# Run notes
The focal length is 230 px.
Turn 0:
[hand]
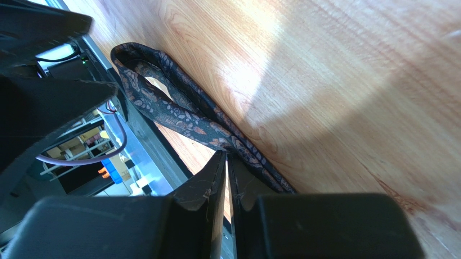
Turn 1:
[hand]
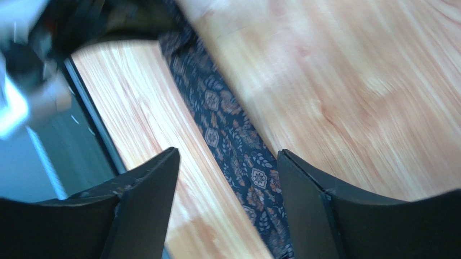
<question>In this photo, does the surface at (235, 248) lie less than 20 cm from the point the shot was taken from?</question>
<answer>no</answer>
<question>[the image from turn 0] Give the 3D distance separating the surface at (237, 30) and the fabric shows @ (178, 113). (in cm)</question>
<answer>6.5</answer>
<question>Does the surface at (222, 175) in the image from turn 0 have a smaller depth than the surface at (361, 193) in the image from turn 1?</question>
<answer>no</answer>
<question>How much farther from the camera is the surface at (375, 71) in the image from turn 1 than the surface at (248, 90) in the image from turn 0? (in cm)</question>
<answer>7.9</answer>
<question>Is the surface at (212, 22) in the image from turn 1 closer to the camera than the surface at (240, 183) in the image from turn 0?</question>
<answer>no</answer>
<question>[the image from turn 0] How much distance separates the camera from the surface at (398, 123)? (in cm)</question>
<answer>6.4</answer>
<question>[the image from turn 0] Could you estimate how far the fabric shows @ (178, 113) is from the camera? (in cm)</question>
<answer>14.1</answer>
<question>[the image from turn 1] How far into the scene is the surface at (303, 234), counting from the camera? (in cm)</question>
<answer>9.8</answer>
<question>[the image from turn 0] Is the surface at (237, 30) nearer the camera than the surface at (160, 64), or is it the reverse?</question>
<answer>surface at (237, 30)</answer>
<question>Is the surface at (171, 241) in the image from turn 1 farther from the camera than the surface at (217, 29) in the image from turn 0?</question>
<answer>yes</answer>
